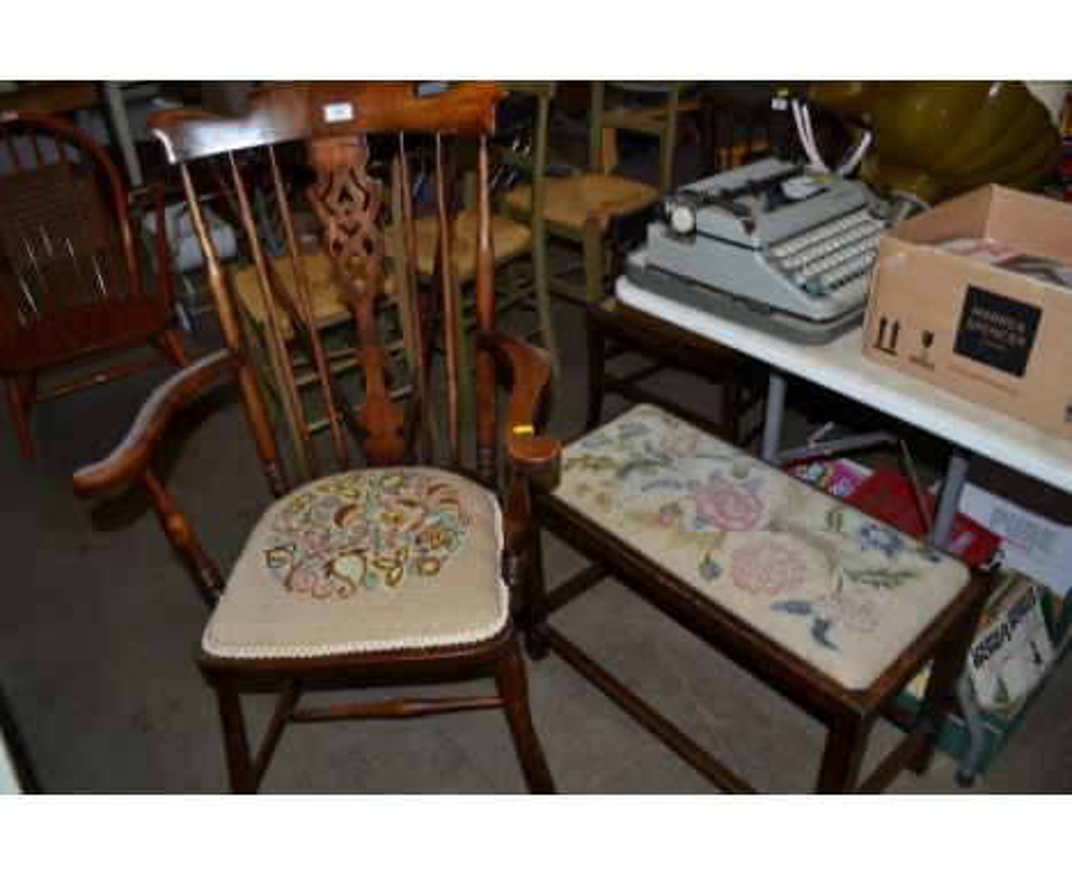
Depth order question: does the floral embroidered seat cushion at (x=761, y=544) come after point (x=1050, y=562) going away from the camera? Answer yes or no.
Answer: no
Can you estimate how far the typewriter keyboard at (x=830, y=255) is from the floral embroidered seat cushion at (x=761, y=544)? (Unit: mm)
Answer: 470 mm
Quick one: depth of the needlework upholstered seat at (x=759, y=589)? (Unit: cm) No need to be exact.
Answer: 195 cm
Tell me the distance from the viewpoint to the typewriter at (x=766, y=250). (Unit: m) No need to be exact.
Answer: 2.02 m
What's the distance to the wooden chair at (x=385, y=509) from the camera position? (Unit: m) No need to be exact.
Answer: 2.12 m
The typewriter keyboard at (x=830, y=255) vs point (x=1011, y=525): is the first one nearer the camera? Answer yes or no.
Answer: yes
